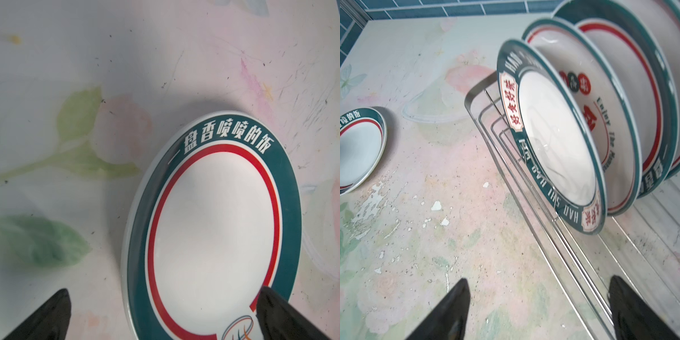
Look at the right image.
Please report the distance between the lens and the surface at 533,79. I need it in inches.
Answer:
About 7.4 inches.
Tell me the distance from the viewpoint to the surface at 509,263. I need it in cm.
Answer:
About 29.6 centimeters.
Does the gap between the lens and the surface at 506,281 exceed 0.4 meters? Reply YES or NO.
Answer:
NO.
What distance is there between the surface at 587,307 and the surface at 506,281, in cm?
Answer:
About 12.0 centimeters.
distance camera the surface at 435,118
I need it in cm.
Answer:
About 45.0 centimeters.
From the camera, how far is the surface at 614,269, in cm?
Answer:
About 24.3 centimeters.
